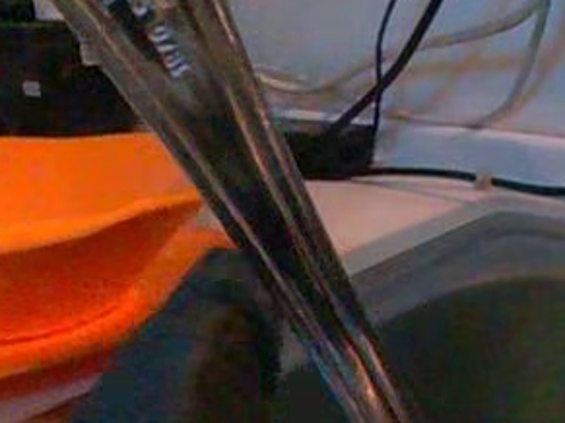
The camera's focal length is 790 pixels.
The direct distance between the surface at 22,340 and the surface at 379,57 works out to 315 mm.
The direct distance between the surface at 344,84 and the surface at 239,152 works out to 516 mm.
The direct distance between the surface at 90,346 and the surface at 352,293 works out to 237 mm.
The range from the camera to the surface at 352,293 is 88 mm.
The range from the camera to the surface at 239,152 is 77 mm.
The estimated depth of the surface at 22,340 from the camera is 322 mm.
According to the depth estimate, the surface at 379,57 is 535 mm from the camera.
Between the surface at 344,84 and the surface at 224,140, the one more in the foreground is the surface at 224,140.
